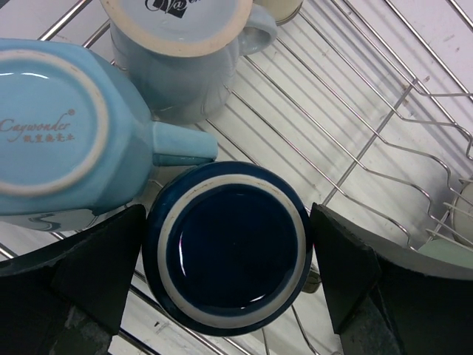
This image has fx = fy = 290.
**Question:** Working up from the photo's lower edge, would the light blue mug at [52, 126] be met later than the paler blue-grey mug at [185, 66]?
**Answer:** no

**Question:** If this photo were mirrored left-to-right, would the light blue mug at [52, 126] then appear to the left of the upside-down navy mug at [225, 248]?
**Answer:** no

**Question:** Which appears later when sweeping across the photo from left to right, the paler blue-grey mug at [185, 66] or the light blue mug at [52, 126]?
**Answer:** the paler blue-grey mug

